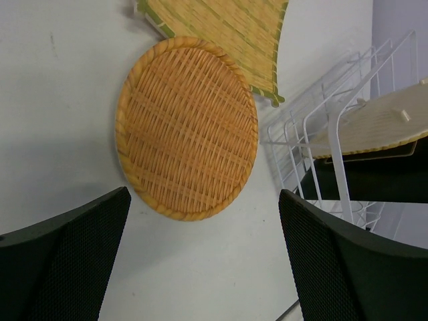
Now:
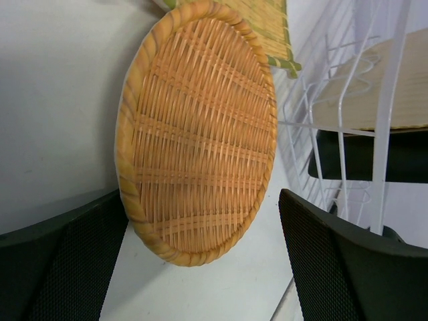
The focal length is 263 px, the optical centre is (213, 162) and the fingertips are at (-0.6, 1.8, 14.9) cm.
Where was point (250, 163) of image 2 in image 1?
[230, 163]
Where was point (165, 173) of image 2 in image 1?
[151, 138]
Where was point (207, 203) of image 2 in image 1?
[184, 177]
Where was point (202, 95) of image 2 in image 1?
[191, 99]
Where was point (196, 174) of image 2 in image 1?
[178, 151]
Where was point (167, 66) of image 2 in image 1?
[163, 70]
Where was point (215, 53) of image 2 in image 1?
[203, 73]
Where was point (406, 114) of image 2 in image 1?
[370, 140]
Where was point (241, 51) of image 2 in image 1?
[226, 77]
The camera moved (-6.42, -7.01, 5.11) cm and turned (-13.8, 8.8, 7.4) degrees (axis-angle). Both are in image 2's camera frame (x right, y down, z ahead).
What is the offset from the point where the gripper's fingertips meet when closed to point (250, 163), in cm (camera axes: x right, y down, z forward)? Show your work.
In image 1: (230, 163)
Lens distortion: small
Without the rotation = (230, 163) rotated by (13.8, -8.8, -7.4) degrees = (185, 99)
Disparity in x = 185 − 250 = -65 px
Pixels from centre = 185 − 213 = -28 px
Depth = (focal length × move right − pixels from centre × move ahead) ÷ disparity = (263 × (-6.42) − (-28) × 5.11) ÷ (-65) = (-1688.46 − (-143.08)) ÷ (-65) = -1545.38 ÷ (-65) = 23.8 cm
Right of the camera = (x − centre x) × depth ÷ focal length = (250 − 213) × 23.8 ÷ 263 = 3.3 cm
Down from the camera = (y − centre y) × depth ÷ focal length = (163 − 162) × 23.8 ÷ 263 = 0.1 cm
From the fingertips = (right, down, depth) − fingertips = (3.3, 0.1, 23.8) − (-0.6, 1.8, 14.9) = (3.9, -1.7, 8.9) cm
Would closing now pinch that exact spot? no
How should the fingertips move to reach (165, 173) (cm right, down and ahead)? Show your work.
In image 1: (151, 138)
Lens distortion: small
Without the rotation = (151, 138) rotated by (13.8, -8.8, -7.4) degrees = (95, 80)
Disparity in y = 80 − 173 = -93 px
Pixels from centre = 80 − 162 = -82 px
Depth = (focal length × move down − pixels from centre × move ahead) ÷ disparity = (263 × (-7.01) − (-82) × 5.11) ÷ (-93) = (-1843.63 − (-419.02)) ÷ (-93) = -1424.61 ÷ (-93) = 15.3 cm
Right of the camera = (x − centre x) × depth ÷ focal length = (165 − 213) × 15.3 ÷ 263 = -2.8 cm
Down from the camera = (y − centre y) × depth ÷ focal length = (173 − 162) × 15.3 ÷ 263 = 0.6 cm
From the fingertips = (right, down, depth) − fingertips = (-2.8, 0.6, 15.3) − (-0.6, 1.8, 14.9) = (-2.2, -1.2, 0.4) cm
Would closing now pinch that exact spot? maybe
